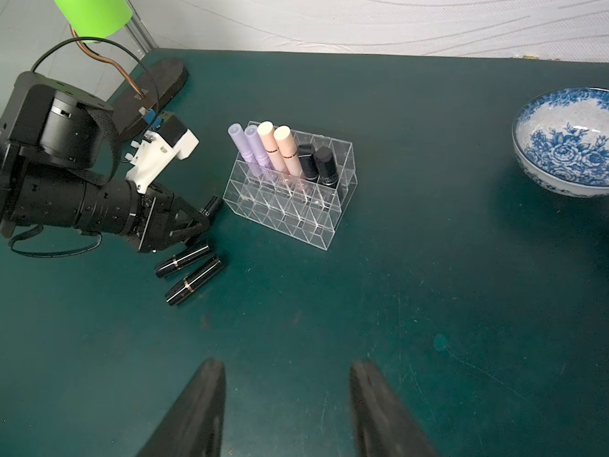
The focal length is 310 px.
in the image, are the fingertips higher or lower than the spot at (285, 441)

Higher.

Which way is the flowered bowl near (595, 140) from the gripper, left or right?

Right.

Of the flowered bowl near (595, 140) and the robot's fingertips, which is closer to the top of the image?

The flowered bowl near (595, 140).

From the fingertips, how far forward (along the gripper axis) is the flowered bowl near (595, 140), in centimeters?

24.6 cm.

